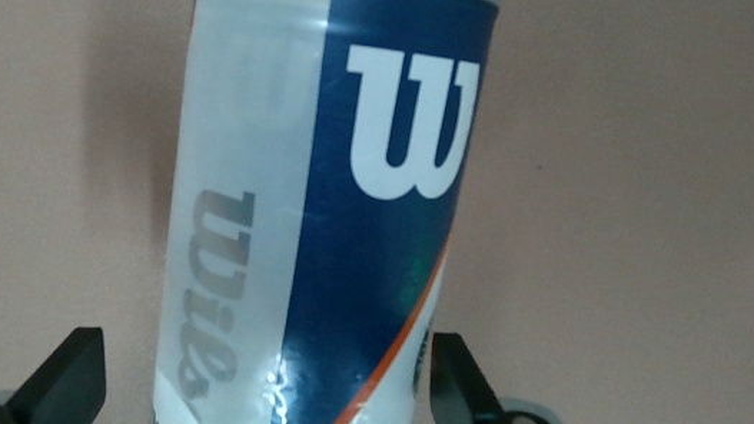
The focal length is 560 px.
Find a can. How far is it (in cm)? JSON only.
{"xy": [338, 47], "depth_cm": 10.7}
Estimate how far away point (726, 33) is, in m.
0.176
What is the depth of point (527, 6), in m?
0.176
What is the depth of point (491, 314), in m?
0.197
